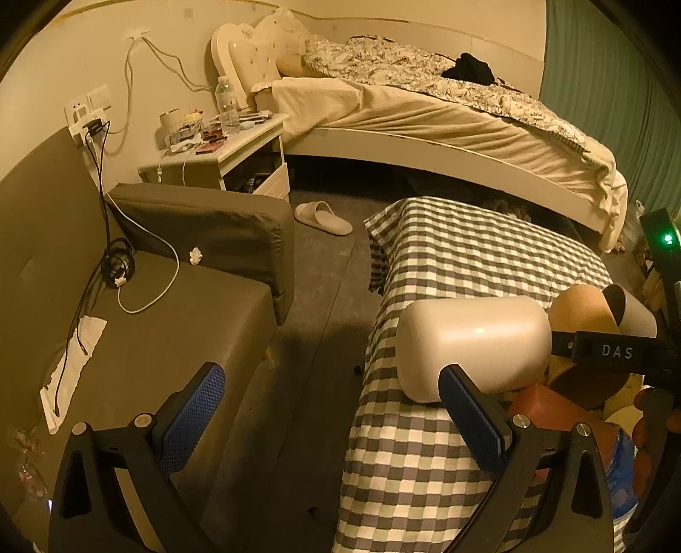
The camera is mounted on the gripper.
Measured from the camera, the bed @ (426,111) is 0.79 metres away.
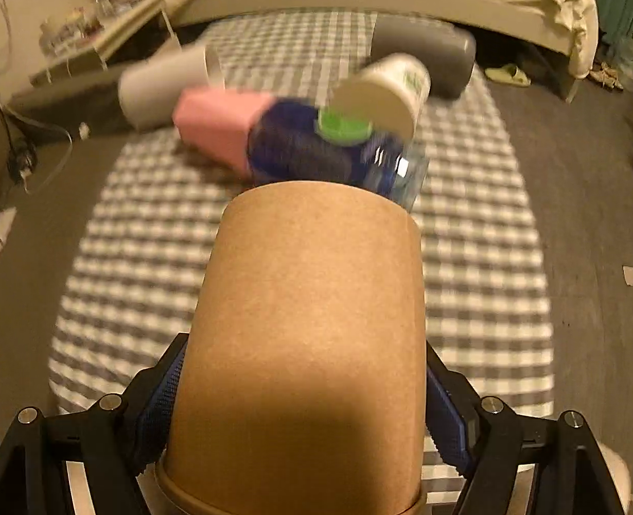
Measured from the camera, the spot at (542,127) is 0.94 metres away.
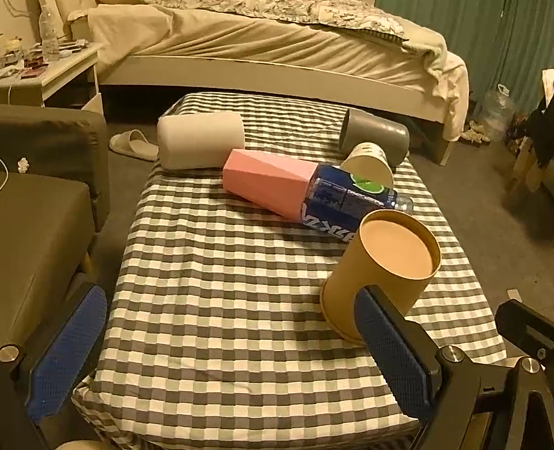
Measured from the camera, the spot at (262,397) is 0.21 metres away.
